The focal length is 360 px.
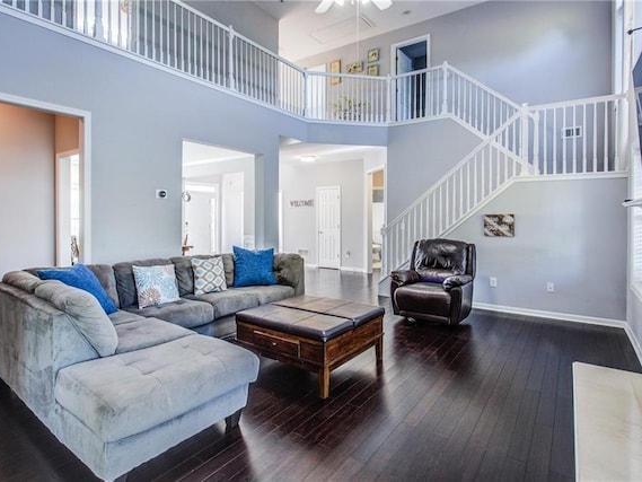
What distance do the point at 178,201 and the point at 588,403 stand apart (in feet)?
14.8

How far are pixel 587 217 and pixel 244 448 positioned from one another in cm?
477

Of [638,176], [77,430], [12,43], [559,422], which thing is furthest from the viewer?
[638,176]

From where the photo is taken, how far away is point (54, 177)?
4478 millimetres

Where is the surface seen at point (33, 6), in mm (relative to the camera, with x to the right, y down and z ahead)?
(-3067, -2501, 3841)

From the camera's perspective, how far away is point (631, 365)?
3.20m

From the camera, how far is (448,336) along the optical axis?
4068mm

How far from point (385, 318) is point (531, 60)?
554 cm

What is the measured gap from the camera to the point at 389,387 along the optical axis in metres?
2.81

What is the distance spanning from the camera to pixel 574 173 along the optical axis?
15.3ft

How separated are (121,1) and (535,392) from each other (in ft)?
20.6

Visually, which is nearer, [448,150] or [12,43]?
[12,43]

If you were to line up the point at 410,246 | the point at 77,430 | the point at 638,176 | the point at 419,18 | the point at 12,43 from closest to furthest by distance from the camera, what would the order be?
the point at 77,430
the point at 12,43
the point at 638,176
the point at 410,246
the point at 419,18

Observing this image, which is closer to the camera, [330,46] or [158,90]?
[158,90]

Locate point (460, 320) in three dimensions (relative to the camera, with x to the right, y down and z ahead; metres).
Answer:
(1.66, 0.93, 4.33)

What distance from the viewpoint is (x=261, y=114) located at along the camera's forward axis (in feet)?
19.1

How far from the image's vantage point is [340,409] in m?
2.49

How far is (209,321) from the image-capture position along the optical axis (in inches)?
144

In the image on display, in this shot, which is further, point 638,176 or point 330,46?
point 330,46

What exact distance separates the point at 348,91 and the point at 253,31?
98.6 inches

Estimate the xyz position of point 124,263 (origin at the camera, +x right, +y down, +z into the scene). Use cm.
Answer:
(-202, 23, 371)

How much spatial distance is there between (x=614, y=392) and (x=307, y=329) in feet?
7.30

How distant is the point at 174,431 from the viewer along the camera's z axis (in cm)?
187
